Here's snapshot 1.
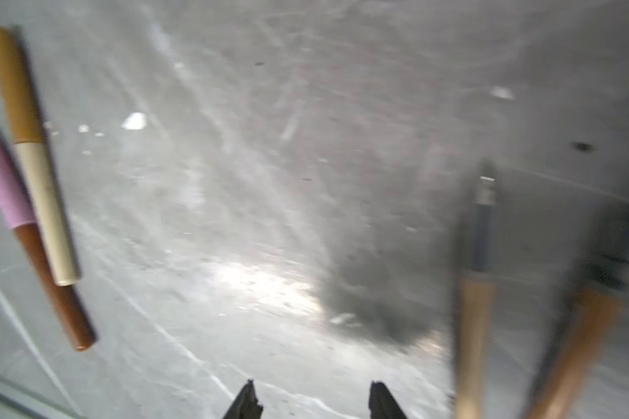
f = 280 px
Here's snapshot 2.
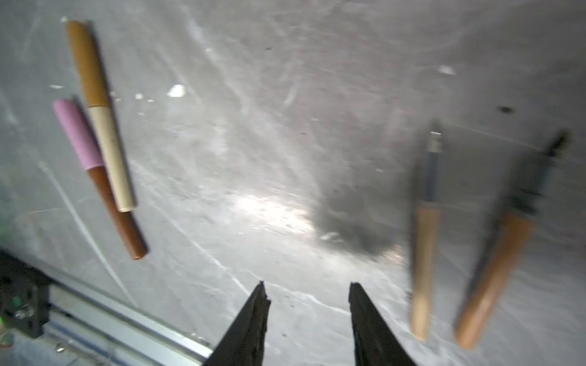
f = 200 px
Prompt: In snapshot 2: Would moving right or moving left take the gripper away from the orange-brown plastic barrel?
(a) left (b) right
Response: b

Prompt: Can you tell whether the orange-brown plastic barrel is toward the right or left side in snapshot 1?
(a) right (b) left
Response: b

